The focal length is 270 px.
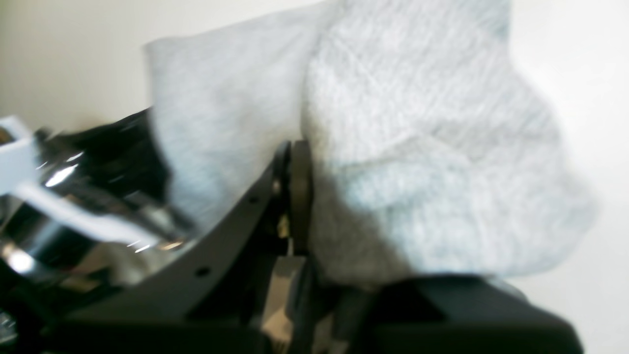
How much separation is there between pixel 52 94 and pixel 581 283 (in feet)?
1.676

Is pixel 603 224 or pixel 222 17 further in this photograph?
pixel 222 17

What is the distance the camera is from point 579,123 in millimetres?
158

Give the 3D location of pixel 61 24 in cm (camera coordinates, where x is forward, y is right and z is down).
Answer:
(28.0, -26.8, -16.1)

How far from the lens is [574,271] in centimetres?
16.8

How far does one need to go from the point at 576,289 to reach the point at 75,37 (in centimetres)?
48.2

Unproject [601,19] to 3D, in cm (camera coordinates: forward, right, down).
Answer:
(15.0, 16.4, -9.0)

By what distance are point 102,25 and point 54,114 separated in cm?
12.6

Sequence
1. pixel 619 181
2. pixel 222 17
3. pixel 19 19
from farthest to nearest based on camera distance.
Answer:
pixel 19 19 → pixel 222 17 → pixel 619 181

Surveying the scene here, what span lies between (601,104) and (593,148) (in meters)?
0.026

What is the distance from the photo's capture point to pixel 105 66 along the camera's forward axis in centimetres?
26.9

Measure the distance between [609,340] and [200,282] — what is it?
0.255 m

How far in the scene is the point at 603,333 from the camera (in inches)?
6.64

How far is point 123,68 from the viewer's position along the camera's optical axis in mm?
263

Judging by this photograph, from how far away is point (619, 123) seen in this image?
15.3 cm

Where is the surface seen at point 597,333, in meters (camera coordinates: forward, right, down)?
(0.170, 0.183, 0.101)

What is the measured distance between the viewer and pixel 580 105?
156mm

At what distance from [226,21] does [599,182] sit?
0.924ft

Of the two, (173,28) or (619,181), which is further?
(173,28)

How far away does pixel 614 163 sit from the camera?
15.5cm

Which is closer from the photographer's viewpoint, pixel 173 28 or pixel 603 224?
pixel 603 224

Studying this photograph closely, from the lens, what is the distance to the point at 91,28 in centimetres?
26.7

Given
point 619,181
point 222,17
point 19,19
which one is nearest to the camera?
point 619,181
